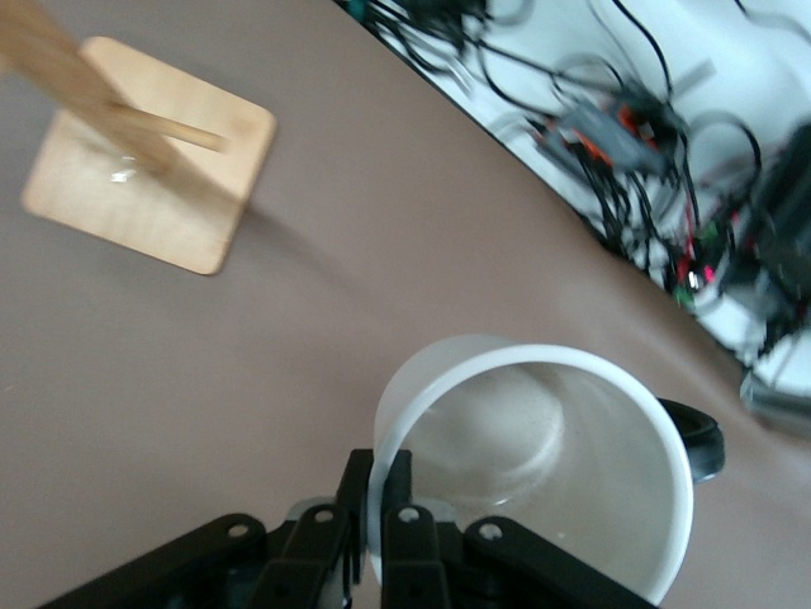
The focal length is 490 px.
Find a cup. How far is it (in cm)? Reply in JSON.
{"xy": [541, 437], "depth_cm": 22.1}
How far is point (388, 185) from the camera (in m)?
0.486
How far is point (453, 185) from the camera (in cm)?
50.4
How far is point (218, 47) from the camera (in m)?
0.441
